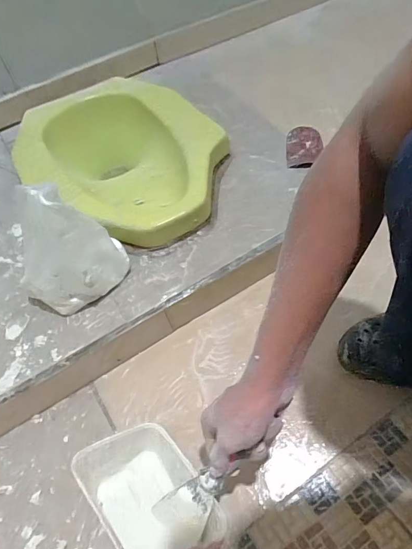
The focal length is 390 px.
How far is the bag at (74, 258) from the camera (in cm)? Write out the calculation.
Opposite edges: (55, 186), (56, 313)
True size ≈ 17.3 cm
Size in pixels = √((56 - 55)² + (313 - 186)²) = 127 px
Depth = focal length · true size / size in pixels = 390 · 17.3 / 127 = 53.1 cm
